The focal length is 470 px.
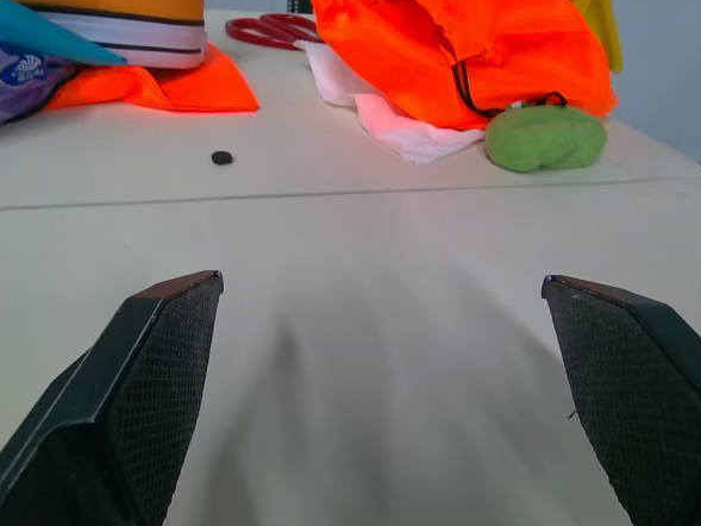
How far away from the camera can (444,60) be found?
0.297 meters

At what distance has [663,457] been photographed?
66 millimetres

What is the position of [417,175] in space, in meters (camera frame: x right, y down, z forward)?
(0.036, -0.048, 0.260)

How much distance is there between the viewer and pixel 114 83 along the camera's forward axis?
0.948 ft

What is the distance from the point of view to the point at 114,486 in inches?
2.35

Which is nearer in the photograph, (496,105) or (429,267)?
(429,267)

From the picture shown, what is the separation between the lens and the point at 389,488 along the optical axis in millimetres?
112

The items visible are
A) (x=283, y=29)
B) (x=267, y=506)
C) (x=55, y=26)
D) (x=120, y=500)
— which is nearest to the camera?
(x=120, y=500)

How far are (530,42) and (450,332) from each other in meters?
0.246

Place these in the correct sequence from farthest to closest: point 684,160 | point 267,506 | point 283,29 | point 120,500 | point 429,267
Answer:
point 283,29 > point 684,160 > point 429,267 > point 267,506 > point 120,500

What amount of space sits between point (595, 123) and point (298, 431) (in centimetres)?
28.0

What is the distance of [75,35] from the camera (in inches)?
10.44

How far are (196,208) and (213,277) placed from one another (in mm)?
116

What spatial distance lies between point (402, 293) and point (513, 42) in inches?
8.93

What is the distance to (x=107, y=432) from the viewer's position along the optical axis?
0.057 metres

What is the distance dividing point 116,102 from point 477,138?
23.5 cm

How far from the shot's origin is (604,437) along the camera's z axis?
0.264 feet

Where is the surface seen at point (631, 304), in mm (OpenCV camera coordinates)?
(45, 7, 76)

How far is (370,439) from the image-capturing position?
12.2 cm

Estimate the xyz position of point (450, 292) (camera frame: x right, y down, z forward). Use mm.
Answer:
(37, 11, 177)

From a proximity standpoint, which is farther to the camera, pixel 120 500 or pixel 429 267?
pixel 429 267

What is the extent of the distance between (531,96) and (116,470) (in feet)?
1.072

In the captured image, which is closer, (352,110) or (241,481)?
(241,481)
